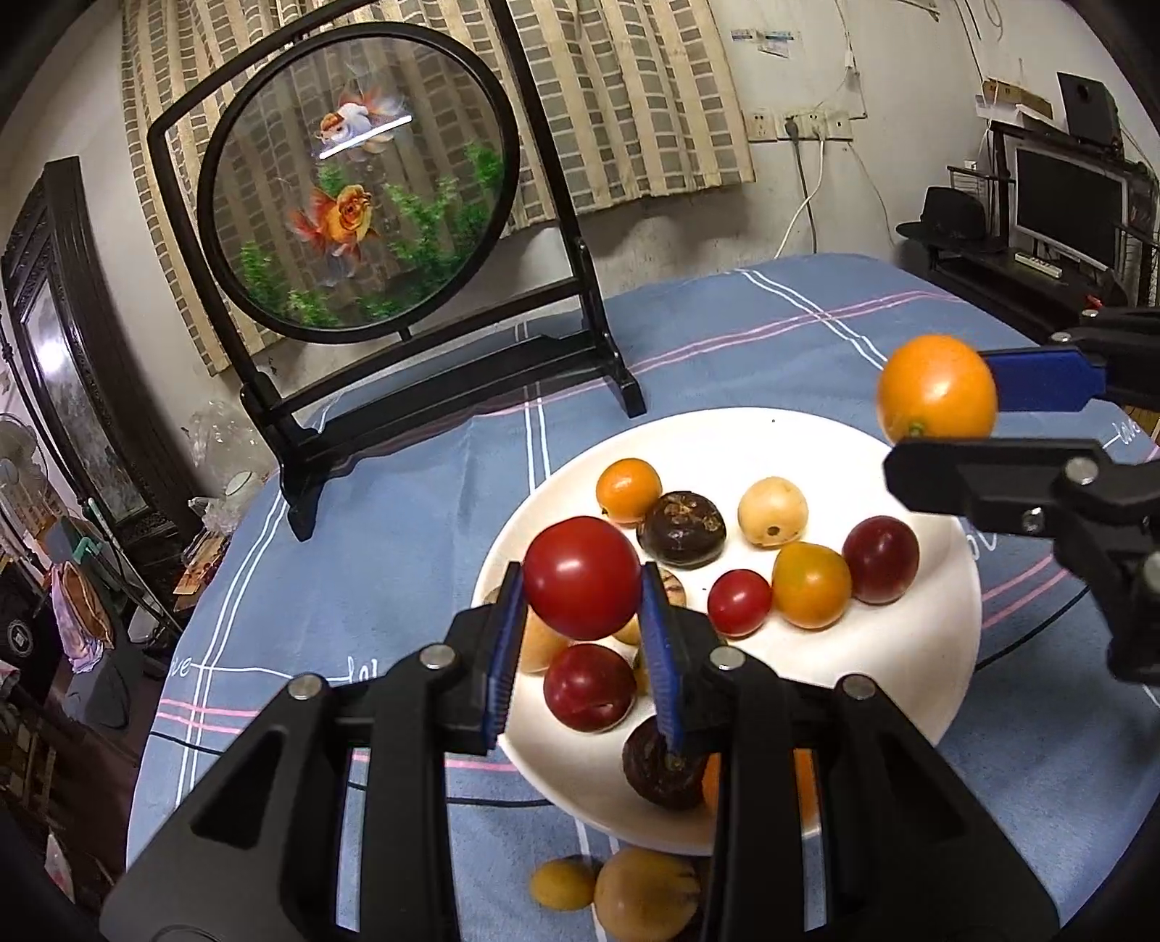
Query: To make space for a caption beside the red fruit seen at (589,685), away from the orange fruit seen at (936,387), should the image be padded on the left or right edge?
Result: left
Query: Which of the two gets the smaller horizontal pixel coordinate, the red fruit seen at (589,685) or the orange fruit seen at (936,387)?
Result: the red fruit
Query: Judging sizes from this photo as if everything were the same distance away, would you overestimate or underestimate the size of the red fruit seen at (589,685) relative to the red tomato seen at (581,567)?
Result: underestimate
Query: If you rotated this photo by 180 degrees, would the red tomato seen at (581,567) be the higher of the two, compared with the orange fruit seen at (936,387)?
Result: yes
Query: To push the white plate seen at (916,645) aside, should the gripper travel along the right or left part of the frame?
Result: right
